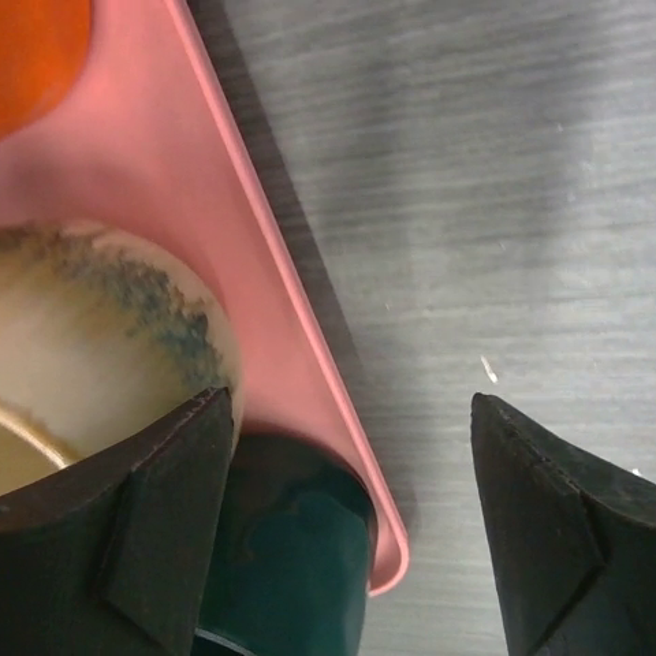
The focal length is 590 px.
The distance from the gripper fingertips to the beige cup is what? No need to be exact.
Approx. 7 cm.

